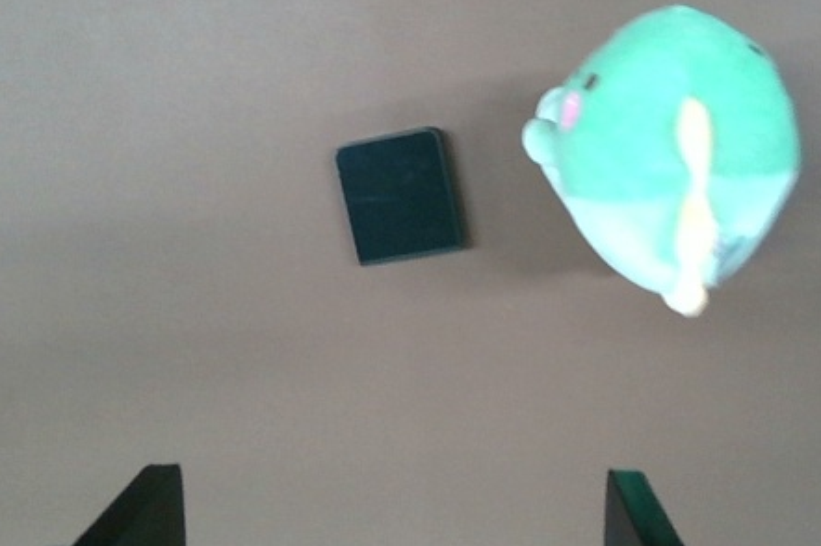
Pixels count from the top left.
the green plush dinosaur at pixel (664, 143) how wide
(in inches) The green plush dinosaur at pixel (664, 143): about 4.2 inches.
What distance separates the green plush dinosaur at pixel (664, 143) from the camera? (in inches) About 11.3 inches.
